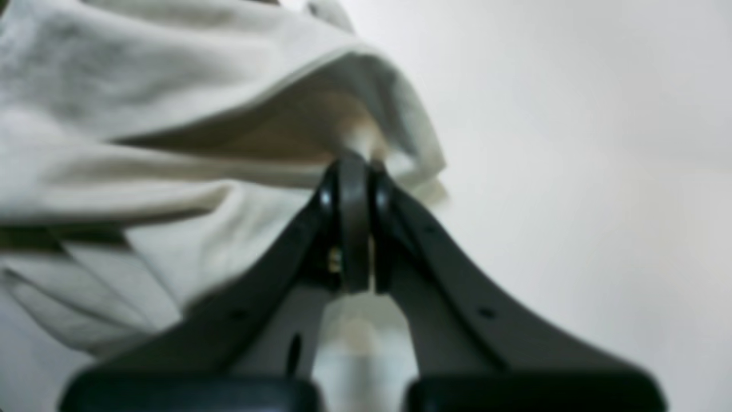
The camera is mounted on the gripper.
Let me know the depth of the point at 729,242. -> 12.6 centimeters
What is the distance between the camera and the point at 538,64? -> 12.2 centimeters
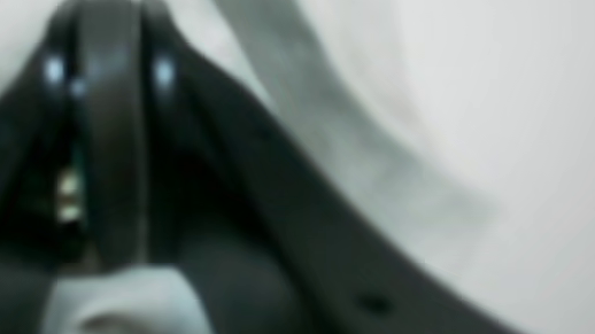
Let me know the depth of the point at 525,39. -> 13.9 centimeters
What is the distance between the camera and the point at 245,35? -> 12.3 centimeters
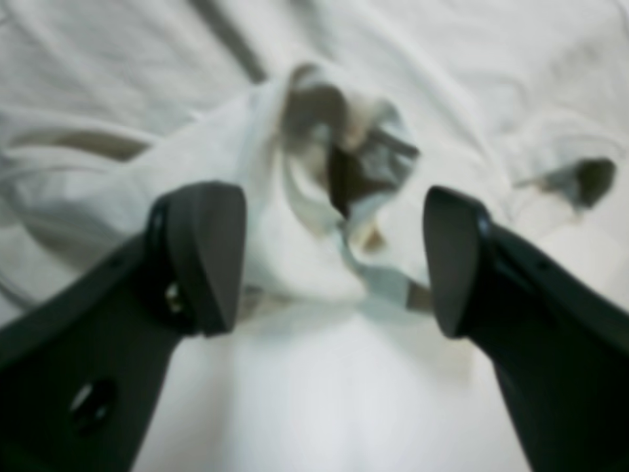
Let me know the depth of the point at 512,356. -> 7.3 centimeters
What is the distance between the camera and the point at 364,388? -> 22.3 centimeters
